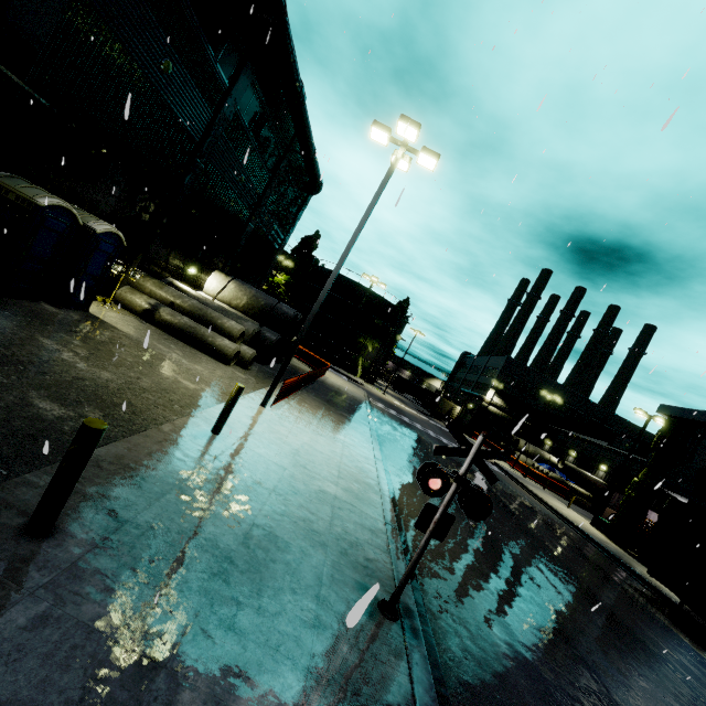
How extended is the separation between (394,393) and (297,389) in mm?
54404

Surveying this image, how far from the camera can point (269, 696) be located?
10.2 feet

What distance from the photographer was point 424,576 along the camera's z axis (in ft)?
23.3

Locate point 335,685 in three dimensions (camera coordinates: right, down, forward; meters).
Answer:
(-0.17, 3.33, 3.53)

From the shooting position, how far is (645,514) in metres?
24.4

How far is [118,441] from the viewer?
5566 mm

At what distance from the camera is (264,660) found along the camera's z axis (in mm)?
3396

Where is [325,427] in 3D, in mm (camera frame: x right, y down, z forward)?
(-1028, 2831, 13422)

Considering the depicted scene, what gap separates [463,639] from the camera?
5812 mm

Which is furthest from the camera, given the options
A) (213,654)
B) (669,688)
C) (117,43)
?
(117,43)

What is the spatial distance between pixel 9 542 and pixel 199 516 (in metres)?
2.01

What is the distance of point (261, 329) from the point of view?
20562 mm

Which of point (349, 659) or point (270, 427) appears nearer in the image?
point (349, 659)

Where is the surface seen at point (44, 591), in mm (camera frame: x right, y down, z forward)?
(-2593, 2009, 2969)

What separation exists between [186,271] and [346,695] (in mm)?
21116

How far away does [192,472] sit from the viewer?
5.82m

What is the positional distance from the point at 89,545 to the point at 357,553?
4023 millimetres

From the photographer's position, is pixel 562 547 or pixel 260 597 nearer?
pixel 260 597

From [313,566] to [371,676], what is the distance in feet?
5.12

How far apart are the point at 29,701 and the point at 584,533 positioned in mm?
27687

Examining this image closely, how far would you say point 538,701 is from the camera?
532 cm

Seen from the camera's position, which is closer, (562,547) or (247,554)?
(247,554)

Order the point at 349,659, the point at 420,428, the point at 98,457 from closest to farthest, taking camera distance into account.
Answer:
the point at 349,659, the point at 98,457, the point at 420,428
